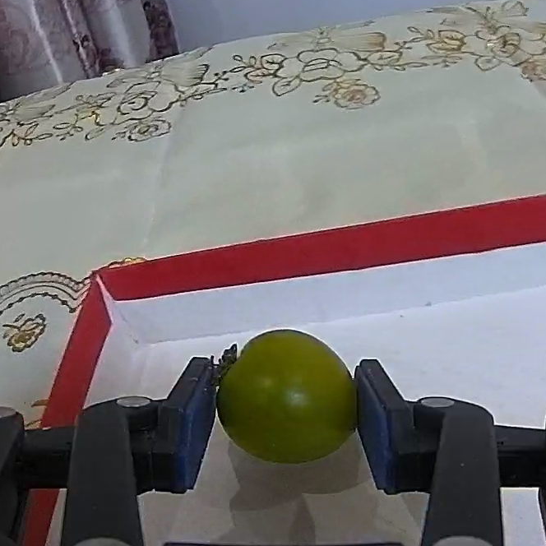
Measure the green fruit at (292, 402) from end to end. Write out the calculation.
True size ≈ 3.1 cm
Opposite edges: (235, 360), (344, 441)
Apparent size = sqrt((344 - 235)^2 + (441 - 360)^2) = 136 px
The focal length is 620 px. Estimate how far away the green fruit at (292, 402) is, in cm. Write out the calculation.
Distance from the camera = focal length * true size / apparent size = 620 * 3.1 / 136 = 14.1 cm
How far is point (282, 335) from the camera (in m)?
0.143
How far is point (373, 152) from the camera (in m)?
0.290
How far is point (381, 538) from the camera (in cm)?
14.4
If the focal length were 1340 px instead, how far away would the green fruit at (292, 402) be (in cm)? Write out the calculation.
Distance from the camera = focal length * true size / apparent size = 1340 * 3.1 / 136 = 30.5 cm
